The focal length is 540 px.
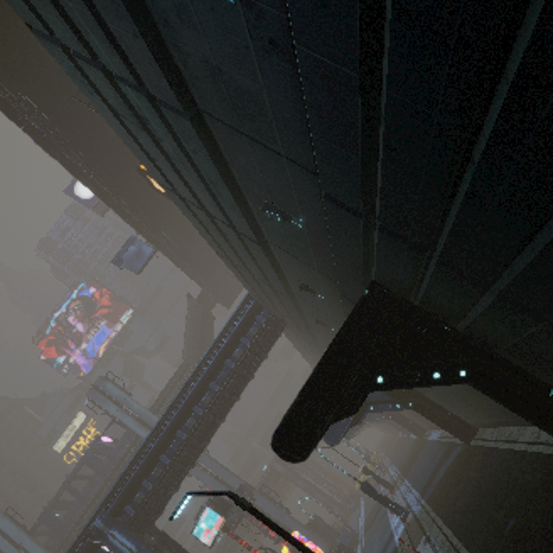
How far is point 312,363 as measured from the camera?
49.1 meters

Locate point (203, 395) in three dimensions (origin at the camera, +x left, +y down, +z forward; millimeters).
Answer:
(3508, 5865, 27521)

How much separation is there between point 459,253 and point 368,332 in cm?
363

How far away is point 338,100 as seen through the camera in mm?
5134

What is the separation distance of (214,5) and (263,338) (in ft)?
75.9

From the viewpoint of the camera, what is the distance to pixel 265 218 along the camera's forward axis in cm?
1216

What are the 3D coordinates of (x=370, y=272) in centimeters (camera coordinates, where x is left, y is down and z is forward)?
(-187, -10, 1043)

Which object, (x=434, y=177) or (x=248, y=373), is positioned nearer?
(x=434, y=177)

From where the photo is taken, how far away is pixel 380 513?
36466 millimetres

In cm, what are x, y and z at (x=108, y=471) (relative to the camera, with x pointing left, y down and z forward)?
(1497, 1763, 5141)

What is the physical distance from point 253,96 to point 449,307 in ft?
15.4

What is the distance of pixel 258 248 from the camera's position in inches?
580

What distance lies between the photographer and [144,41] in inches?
270

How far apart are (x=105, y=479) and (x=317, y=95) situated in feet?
172

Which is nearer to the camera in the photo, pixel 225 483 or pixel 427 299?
pixel 427 299

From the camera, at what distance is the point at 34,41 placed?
2311cm

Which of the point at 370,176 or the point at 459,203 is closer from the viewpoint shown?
the point at 459,203

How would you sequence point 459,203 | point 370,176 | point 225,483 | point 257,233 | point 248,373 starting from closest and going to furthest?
point 459,203 → point 370,176 → point 257,233 → point 248,373 → point 225,483

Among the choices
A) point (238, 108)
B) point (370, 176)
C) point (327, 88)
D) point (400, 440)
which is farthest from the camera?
point (400, 440)

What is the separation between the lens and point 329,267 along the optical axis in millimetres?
12566

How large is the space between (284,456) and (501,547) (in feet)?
17.8

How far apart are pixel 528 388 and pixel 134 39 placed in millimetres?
8308

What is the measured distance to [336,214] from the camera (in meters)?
8.20
